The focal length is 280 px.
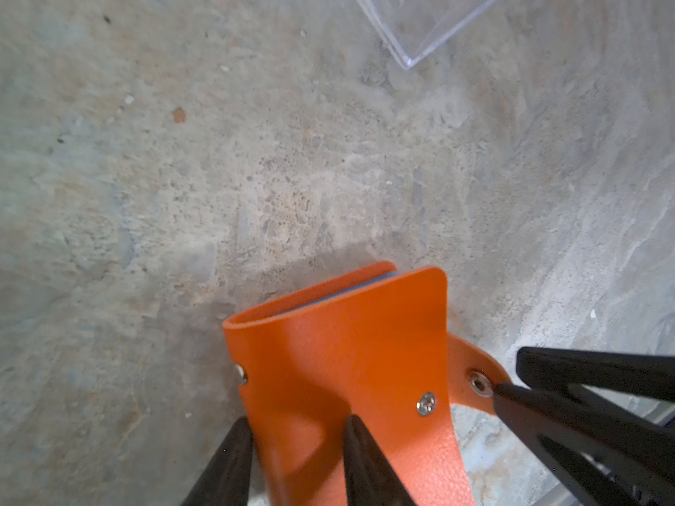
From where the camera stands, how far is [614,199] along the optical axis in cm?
20.2

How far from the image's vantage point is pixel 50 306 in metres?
0.06

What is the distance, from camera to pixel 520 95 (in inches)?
5.91

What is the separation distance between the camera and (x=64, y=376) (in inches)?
2.54

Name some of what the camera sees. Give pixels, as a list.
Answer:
- clear rack [423,35]

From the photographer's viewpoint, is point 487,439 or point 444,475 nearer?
point 444,475

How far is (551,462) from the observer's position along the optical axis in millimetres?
97

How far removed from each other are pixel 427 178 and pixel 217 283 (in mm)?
92

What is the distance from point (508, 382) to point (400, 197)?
0.236 ft

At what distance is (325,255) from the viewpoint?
0.337 feet

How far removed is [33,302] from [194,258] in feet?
0.13

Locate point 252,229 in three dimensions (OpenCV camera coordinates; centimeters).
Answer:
(-2.8, -0.7, 8.9)

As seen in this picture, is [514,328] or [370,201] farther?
[514,328]

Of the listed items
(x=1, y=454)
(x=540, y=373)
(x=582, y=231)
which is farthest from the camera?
(x=582, y=231)

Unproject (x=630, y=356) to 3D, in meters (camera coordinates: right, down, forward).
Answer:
(0.083, 0.028, 0.093)

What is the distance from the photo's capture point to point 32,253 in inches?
2.38

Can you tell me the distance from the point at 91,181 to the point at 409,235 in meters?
0.11

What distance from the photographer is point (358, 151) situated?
10.7 cm
